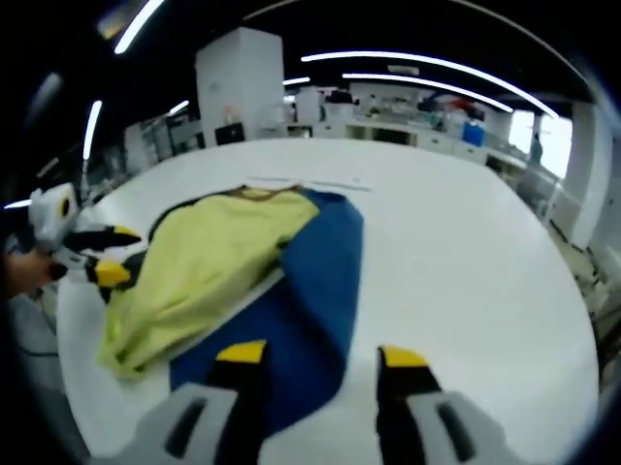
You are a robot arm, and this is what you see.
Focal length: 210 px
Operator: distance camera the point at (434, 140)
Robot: 163.5 cm
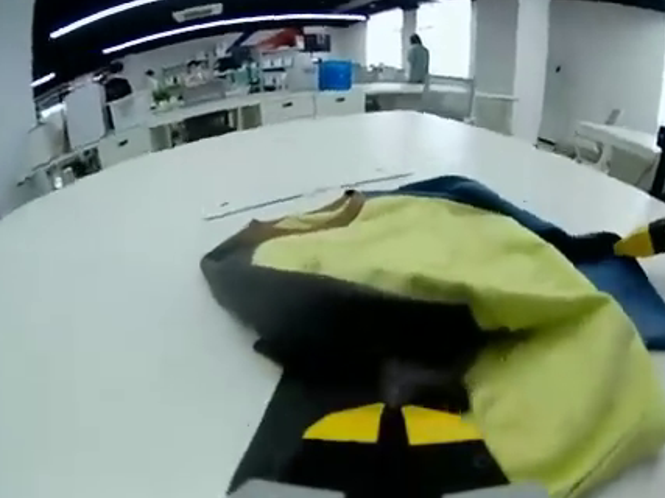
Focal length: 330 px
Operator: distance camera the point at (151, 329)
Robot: 22.1 cm
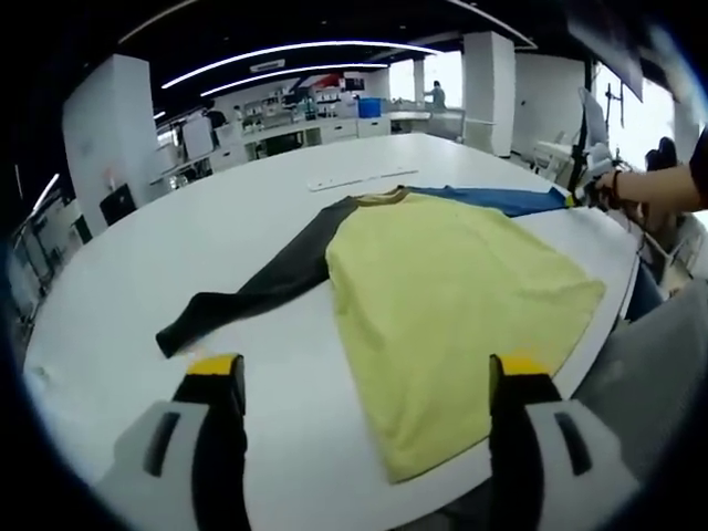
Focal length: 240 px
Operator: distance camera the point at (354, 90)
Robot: 433.9 cm
